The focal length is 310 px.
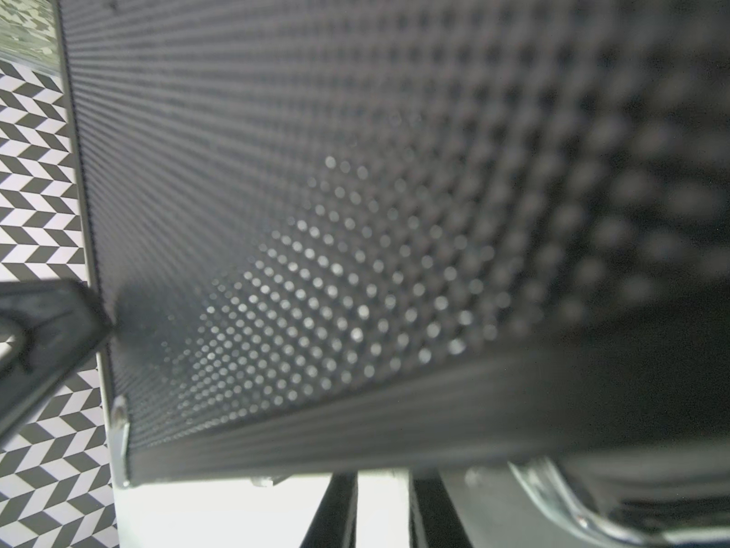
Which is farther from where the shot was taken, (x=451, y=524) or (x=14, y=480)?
(x=14, y=480)

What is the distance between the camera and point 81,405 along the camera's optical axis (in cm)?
41.7

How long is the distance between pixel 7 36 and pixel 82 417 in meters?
0.494

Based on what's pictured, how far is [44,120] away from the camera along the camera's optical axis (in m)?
0.468

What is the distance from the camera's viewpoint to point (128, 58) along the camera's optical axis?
7.3 centimetres

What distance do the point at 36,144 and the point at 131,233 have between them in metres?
0.610

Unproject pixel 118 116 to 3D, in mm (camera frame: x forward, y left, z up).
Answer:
(79, 65, 39)

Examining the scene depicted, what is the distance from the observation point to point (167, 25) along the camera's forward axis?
0.063 metres

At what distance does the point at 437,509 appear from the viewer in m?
0.067

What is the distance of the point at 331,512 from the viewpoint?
6.6 centimetres

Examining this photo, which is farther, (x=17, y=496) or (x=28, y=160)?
(x=28, y=160)

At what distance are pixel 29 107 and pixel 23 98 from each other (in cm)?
1.3

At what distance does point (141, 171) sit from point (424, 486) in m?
0.099

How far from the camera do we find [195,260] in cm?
6.9

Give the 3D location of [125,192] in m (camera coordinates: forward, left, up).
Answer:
(0.079, 0.064, 0.020)

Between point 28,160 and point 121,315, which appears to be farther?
point 28,160

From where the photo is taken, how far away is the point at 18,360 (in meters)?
0.065

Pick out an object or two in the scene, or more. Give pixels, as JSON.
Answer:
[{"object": "chrome handle", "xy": [544, 492]}]
